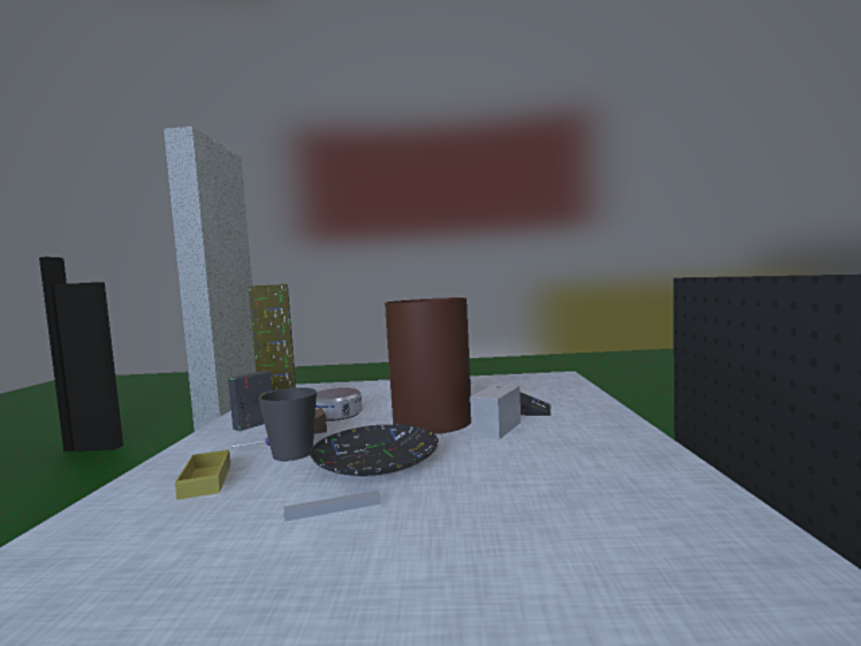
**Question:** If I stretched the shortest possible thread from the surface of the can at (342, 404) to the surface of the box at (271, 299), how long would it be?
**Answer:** 39 mm.

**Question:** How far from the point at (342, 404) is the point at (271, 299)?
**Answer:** 215 mm.

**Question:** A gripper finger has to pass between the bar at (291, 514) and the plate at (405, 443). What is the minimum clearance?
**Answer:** 29 mm.

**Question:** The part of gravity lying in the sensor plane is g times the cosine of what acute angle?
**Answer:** 5°.

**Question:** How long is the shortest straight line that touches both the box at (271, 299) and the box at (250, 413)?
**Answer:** 35 mm.

